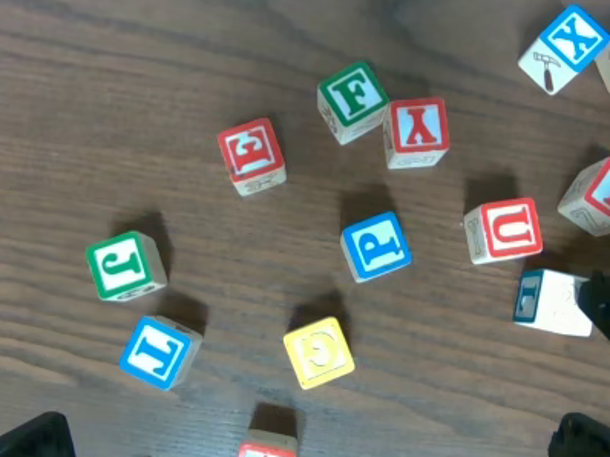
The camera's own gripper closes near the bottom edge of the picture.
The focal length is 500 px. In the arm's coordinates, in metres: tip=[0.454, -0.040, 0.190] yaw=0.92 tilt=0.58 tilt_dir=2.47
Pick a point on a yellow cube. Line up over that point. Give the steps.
Yellow cube: at (314, 342)
Spot straight below the gripper: (299, 368)
Offset right in the picture: about 0.008 m
Offset up in the picture: about 0.013 m
Picture right, in the arm's axes = (cos(yaw), sin(yaw)) = (cos(0.92), sin(0.92)) = (0.606, 0.796)
Picture up, in the arm's axes = (-sin(yaw), cos(yaw)) = (-0.796, 0.606)
Move = offset right * picture right + offset up * picture up = 0.008 * (0.606, 0.796) + 0.013 * (-0.796, 0.606) = (-0.005, 0.014) m
Target = tip + move = (0.454, -0.040) + (-0.005, 0.014) = (0.449, -0.026) m
Distance to move = sqrt((-0.005)^2 + 0.014^2) = 0.015 m
Lined up before the move (within 0.02 m)? 0.015 < 0.02, so yes
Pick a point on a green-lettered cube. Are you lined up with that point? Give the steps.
Green-lettered cube: at (124, 256)
Spot straight below the gripper: (299, 368)
Offset right in the picture: about -0.094 m
Offset up in the picture: about 0.058 m
Picture right, in the arm's axes = (cos(yaw), sin(yaw)) = (cos(0.92), sin(0.92)) = (0.606, 0.796)
Picture up, in the arm's axes = (-sin(yaw), cos(yaw)) = (-0.796, 0.606)
Move = offset right * picture right + offset up * picture up = -0.094 * (0.606, 0.796) + 0.058 * (-0.796, 0.606) = (-0.103, -0.040) m
Target = tip + move = (0.454, -0.040) + (-0.103, -0.040) = (0.351, -0.080) m
Distance to move = sqrt((-0.103)^2 + (-0.040)^2) = 0.110 m
Lined up (within 0.02 m)? 0.110 >= 0.02, so no
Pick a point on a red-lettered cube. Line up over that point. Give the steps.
Red-lettered cube: at (247, 141)
Spot straight below the gripper: (299, 368)
Offset right in the picture: about -0.030 m
Offset up in the picture: about 0.122 m
Picture right, in the arm's axes = (cos(yaw), sin(yaw)) = (cos(0.92), sin(0.92)) = (0.606, 0.796)
Picture up, in the arm's axes = (-sin(yaw), cos(yaw)) = (-0.796, 0.606)
Move = offset right * picture right + offset up * picture up = -0.030 * (0.606, 0.796) + 0.122 * (-0.796, 0.606) = (-0.115, 0.050) m
Target = tip + move = (0.454, -0.040) + (-0.115, 0.050) = (0.339, 0.010) m
Distance to move = sqrt((-0.115)^2 + 0.050^2) = 0.125 m
Lined up before the move (within 0.02 m)? 0.125 >= 0.02, so no
